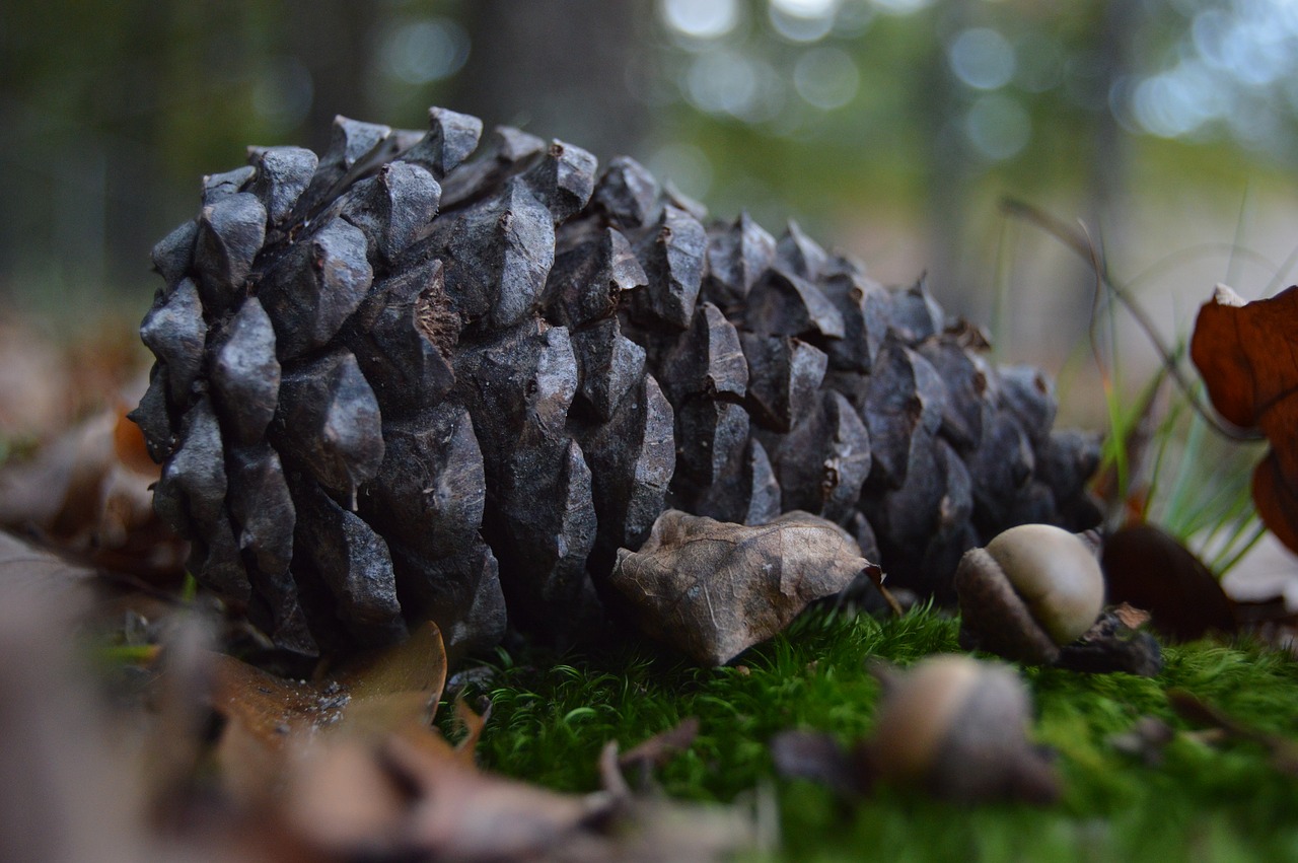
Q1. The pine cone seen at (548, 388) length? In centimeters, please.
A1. approx. 11.1 centimetres

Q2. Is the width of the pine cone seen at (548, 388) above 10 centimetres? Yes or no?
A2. no

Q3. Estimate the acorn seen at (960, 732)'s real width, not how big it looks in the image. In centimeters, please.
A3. approx. 1.5 centimetres

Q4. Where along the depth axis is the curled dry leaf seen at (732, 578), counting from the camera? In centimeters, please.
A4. approx. 11.6 centimetres

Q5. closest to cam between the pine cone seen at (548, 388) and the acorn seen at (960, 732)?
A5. the acorn

